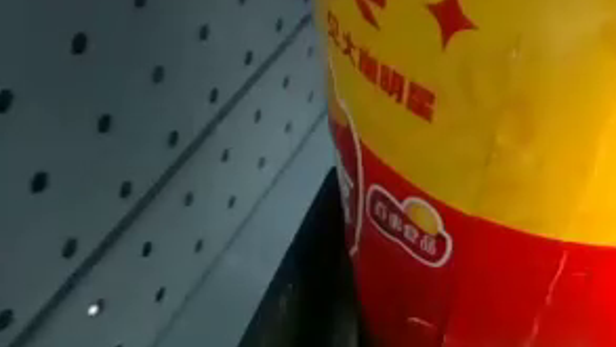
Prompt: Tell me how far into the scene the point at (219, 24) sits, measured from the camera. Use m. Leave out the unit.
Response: 0.233

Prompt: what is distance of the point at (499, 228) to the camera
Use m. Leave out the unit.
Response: 0.062

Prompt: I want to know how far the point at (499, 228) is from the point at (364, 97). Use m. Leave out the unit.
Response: 0.017

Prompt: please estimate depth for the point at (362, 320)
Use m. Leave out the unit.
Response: 0.087

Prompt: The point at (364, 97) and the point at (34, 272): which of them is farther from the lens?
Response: point at (34, 272)

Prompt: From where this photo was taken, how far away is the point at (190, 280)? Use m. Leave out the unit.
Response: 0.259

